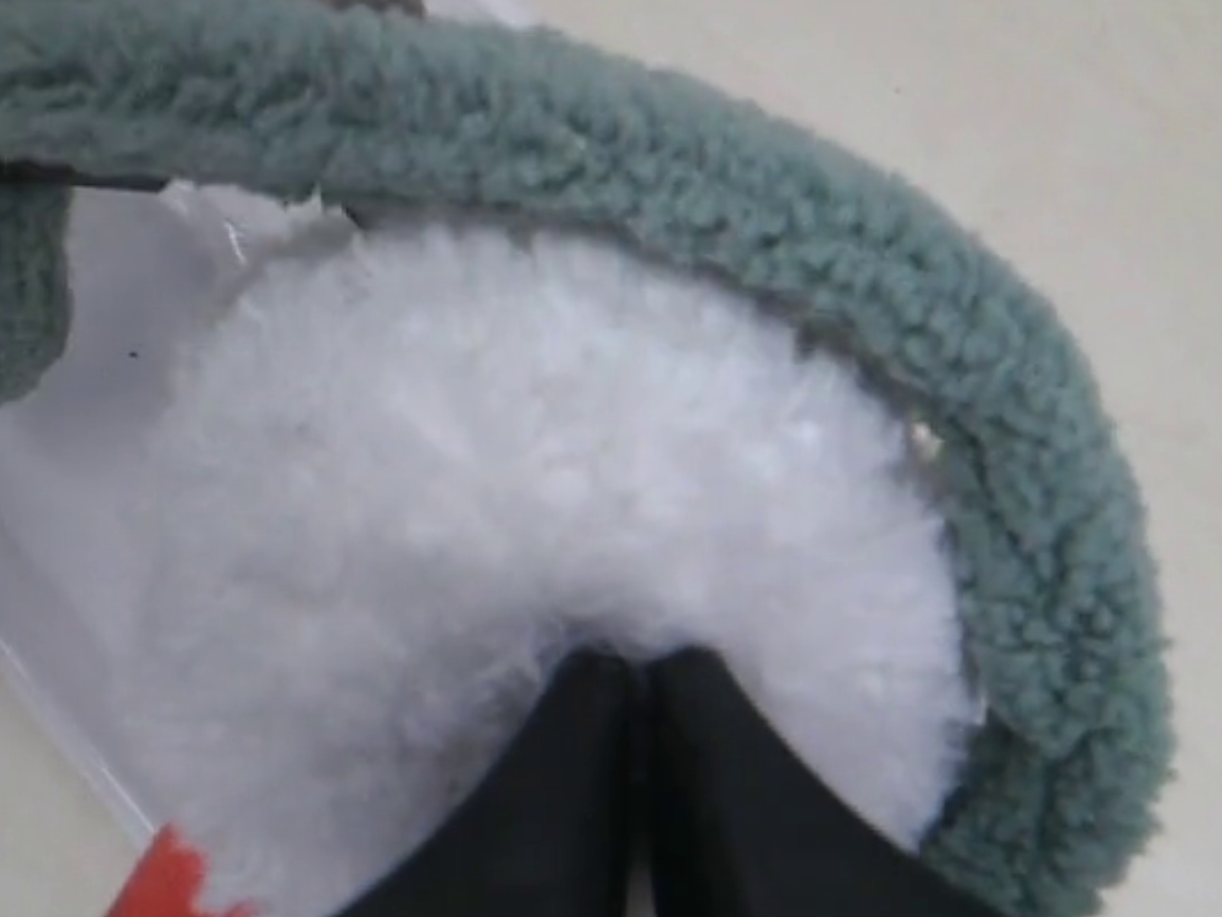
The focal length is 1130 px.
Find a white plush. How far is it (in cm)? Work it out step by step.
Location: (461, 452)
Edge pixels: (143, 605), (923, 488)
Size in pixels = √((923 - 143)² + (605 - 488)²) = 789 px
Actual size ≈ 8.6 cm
Depth = focal length · actual size / size in pixels = 1130 · 8.6 / 789 = 12.3 cm
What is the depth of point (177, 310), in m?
0.28
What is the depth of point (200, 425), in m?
0.12
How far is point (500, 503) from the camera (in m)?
0.12
